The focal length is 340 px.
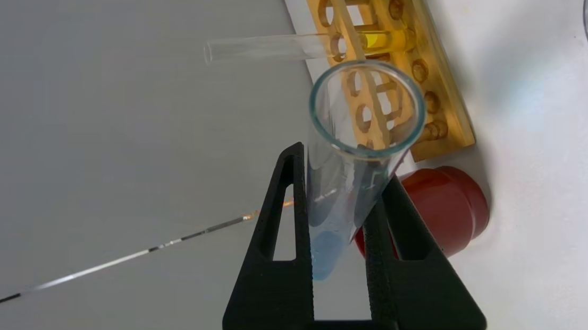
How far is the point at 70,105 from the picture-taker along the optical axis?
1.274ft

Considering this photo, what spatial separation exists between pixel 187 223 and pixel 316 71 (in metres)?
0.255

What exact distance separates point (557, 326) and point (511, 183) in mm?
116

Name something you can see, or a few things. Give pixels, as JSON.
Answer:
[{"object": "tube", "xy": [356, 153]}]

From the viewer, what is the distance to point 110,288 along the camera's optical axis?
370mm

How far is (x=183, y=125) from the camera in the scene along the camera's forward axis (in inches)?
16.61

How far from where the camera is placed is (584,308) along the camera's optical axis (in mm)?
234

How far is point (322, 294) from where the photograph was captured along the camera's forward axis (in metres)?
0.440

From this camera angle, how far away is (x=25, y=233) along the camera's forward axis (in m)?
0.355

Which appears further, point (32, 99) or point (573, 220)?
point (32, 99)

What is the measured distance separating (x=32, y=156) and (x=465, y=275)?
1.519ft

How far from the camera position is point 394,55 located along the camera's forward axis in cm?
31.6

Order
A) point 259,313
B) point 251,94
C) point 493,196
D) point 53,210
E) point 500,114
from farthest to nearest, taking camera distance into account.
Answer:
1. point 251,94
2. point 53,210
3. point 493,196
4. point 500,114
5. point 259,313

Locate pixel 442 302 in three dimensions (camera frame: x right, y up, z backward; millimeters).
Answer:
(31, -29, -70)

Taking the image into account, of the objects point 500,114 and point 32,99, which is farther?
point 32,99

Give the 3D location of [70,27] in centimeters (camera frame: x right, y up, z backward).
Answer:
(-25.9, 16.0, -40.2)

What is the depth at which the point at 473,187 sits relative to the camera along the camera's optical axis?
282 mm

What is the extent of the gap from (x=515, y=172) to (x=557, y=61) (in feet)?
0.276
